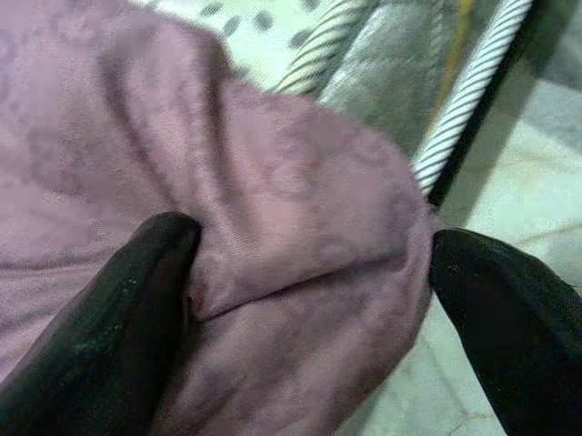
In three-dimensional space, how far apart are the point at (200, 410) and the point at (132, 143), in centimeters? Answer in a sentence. The straight-line distance between the point at (200, 410) and the point at (132, 143) is 6.6cm.
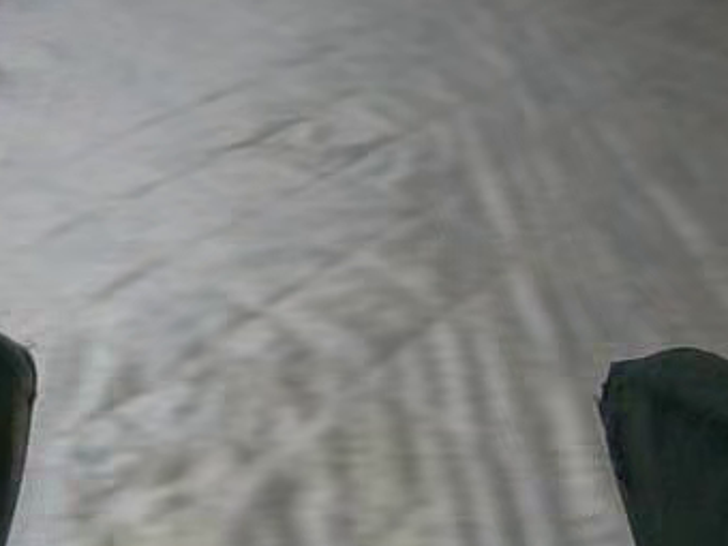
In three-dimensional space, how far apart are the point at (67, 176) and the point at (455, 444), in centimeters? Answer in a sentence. The straight-line distance between the point at (67, 176) and the point at (455, 444) is 43.5cm.
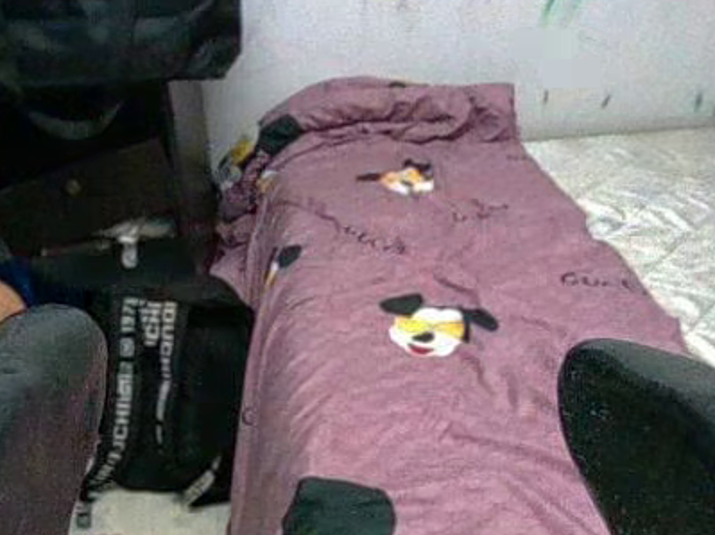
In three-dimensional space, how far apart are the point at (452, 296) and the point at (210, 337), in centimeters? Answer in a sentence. The straight-line distance between the point at (452, 296) and the point at (210, 337) is 41.8cm.
